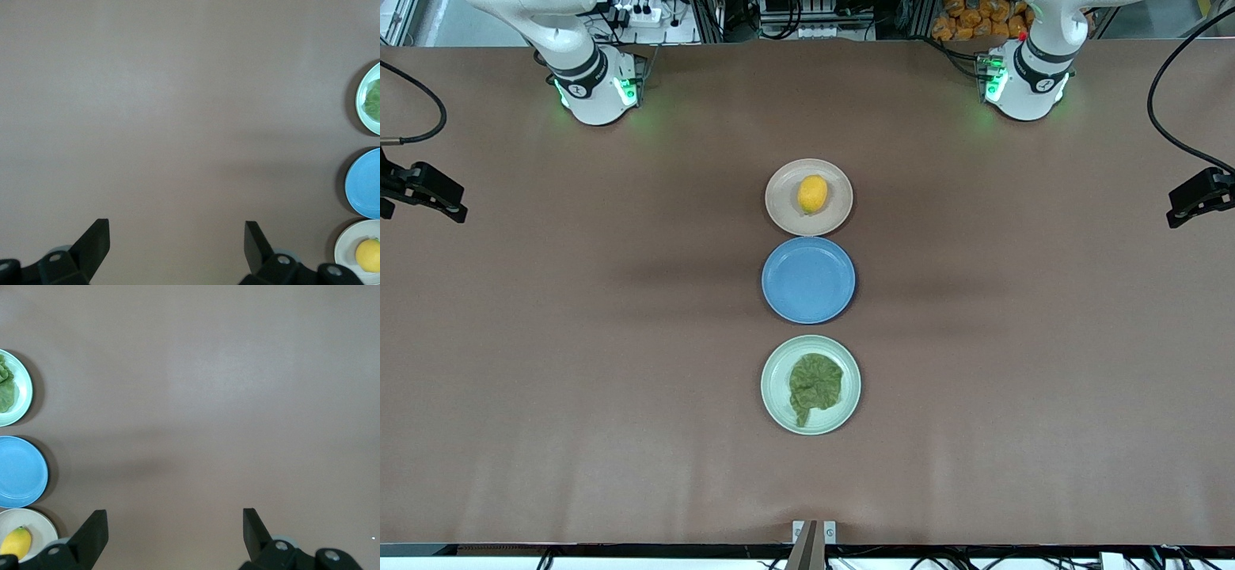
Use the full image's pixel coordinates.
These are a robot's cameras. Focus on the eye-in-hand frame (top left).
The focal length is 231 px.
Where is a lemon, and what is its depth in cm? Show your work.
Position in the image: (369, 253)
Opposite edges: (367, 240), (367, 271)
Size in pixels = 271 - 240 = 31 px
Physical size ~ 8.1 cm
Depth = focal length * physical size / size in pixels = 231 * 8.1 / 31 = 60.4 cm
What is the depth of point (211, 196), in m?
0.639
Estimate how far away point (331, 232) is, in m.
0.646
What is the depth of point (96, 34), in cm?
58.1
